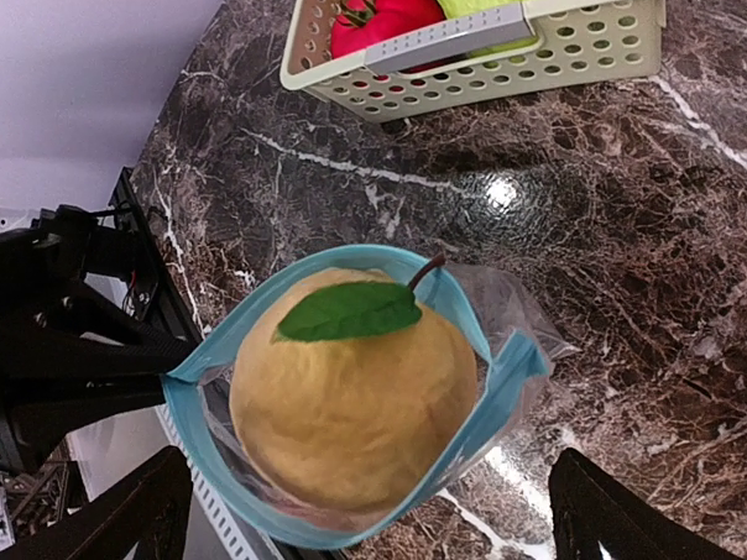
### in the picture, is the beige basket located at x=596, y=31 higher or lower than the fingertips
higher

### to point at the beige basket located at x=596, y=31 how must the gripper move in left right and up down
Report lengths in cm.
right 10.2, then up 11.6

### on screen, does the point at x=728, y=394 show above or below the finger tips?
above

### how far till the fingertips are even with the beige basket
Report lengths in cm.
12.2

